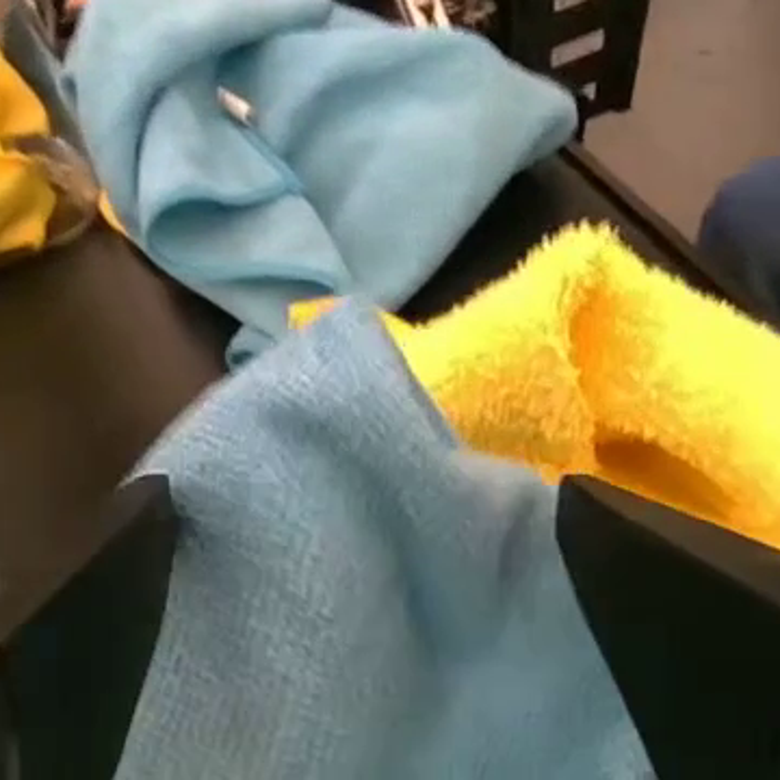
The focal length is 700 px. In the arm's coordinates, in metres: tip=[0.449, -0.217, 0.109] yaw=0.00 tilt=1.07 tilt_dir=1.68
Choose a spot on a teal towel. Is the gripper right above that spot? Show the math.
Teal towel: pixel (343, 566)
Spot straight below the gripper: (372, 529)
Gap right in the picture: about -0.005 m
Gap up in the picture: about -0.004 m
Picture right, in the arm's axes = (cos(yaw), sin(yaw)) = (cos(0.00), sin(0.00)) = (1.000, 0.000)
Picture up, in the arm's axes = (-sin(yaw), cos(yaw)) = (0.000, 1.000)
Move = gap right * picture right + gap up * picture up = -0.005 * (1.000, 0.000) + (-0.004) * (0.000, 1.000) = (-0.005, -0.004) m
New position = tip + move = (0.449, -0.217) + (-0.005, -0.004) = (0.444, -0.221) m
Distance to move = sqrt((-0.005)^2 + (-0.004)^2) = 0.006 m
Lined up (within 0.02 m)? 0.006 < 0.02, so yes
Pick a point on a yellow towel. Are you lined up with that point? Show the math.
Yellow towel: pixel (646, 391)
Spot straight below the gripper: (372, 529)
Gap right in the picture: about 0.057 m
Gap up in the picture: about 0.038 m
Picture right, in the arm's axes = (cos(yaw), sin(yaw)) = (cos(0.00), sin(0.00)) = (1.000, 0.000)
Picture up, in the arm's axes = (-sin(yaw), cos(yaw)) = (0.000, 1.000)
Move = gap right * picture right + gap up * picture up = 0.057 * (1.000, 0.000) + 0.038 * (0.000, 1.000) = (0.057, 0.038) m
New position = tip + move = (0.449, -0.217) + (0.057, 0.038) = (0.506, -0.179) m
Distance to move = sqrt(0.057^2 + 0.038^2) = 0.069 m
Lined up (within 0.02 m)? 0.069 >= 0.02, so no
